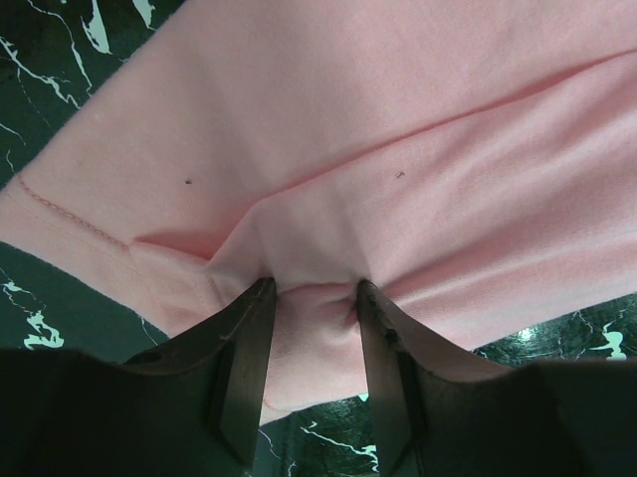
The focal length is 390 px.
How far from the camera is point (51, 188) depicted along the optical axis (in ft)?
0.421

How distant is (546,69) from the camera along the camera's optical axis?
0.339ft

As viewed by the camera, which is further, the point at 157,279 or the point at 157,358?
the point at 157,279

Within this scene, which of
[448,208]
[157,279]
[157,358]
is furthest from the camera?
[157,279]

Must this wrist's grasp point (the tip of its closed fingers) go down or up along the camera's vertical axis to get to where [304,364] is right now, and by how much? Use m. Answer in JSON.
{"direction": "down", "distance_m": 0.033}

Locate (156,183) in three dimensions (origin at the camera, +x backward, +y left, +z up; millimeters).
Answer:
(-126, 53, 19)

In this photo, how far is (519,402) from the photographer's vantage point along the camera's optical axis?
0.037 m

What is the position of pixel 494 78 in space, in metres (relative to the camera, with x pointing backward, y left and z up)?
(-0.105, -0.048, 0.045)

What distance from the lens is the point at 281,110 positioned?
0.110 m

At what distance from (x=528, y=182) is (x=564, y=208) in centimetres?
1.6

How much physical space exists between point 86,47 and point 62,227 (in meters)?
0.064

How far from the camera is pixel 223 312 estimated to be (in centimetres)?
10.7

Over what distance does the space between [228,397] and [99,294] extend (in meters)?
0.111

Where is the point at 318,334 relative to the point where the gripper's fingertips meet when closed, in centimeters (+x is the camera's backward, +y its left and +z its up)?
(-0.6, -0.2, -1.8)

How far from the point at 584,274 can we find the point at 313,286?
0.099 m

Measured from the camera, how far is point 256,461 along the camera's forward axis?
0.236 metres

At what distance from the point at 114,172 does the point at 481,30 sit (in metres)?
0.114

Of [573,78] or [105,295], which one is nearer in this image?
[573,78]

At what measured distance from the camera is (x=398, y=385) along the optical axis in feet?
0.243

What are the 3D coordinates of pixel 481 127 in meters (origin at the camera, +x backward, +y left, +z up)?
(-0.111, -0.046, 0.033)

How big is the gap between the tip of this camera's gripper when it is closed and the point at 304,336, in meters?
0.021

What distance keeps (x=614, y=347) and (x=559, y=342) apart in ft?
0.083

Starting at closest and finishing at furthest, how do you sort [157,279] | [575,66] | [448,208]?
[575,66] → [448,208] → [157,279]

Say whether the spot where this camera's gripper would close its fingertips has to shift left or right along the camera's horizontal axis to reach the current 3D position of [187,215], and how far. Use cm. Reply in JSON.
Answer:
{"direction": "left", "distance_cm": 4.3}

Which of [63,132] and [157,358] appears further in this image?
[63,132]

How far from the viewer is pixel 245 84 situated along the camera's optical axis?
4.20 inches

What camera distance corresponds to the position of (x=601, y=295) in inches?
5.74
